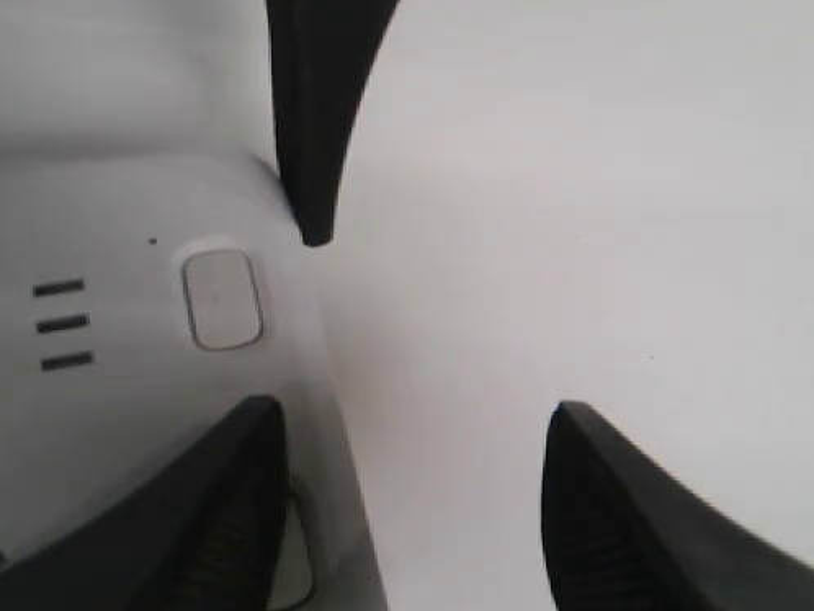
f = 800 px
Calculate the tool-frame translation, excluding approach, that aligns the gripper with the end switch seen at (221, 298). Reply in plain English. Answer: To center the end switch seen at (221, 298) on the tool axis, the gripper moves 3.1 centimeters left and 2.5 centimeters up.
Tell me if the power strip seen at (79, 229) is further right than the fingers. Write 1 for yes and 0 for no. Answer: 0
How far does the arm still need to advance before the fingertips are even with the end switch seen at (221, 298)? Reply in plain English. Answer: The fingertips would come level with the end switch seen at (221, 298) after a forward move of 1.9 centimeters.
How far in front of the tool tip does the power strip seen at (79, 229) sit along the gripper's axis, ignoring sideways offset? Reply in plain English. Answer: Along where the gripper points, the separation between its tips and the power strip seen at (79, 229) is 2.1 centimeters.
